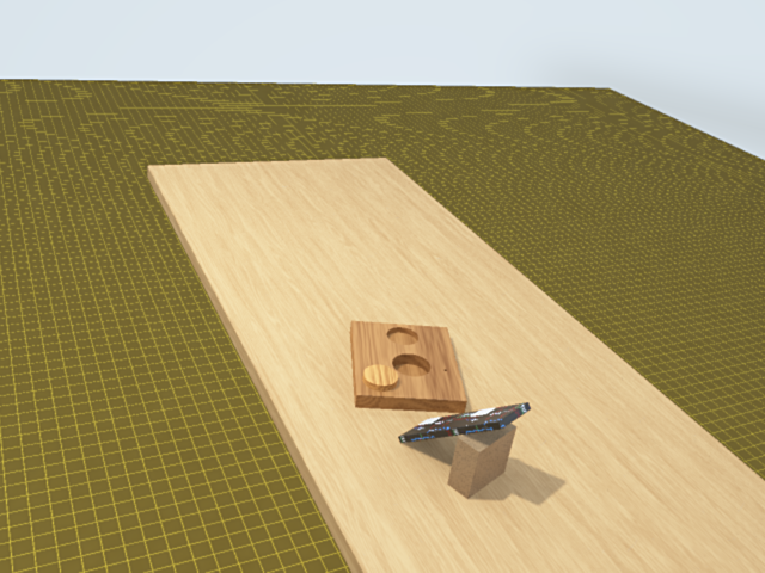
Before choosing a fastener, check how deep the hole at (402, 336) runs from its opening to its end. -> 10 millimeters
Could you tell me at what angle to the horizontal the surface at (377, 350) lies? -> 0°
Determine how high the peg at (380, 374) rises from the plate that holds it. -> 10 millimeters
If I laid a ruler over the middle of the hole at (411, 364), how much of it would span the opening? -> 54 millimeters
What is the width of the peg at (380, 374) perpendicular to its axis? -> 46 millimeters
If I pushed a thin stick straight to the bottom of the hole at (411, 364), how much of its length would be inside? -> 18 millimeters
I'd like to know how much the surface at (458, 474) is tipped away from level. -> 90°
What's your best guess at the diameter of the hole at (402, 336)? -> 47 millimeters
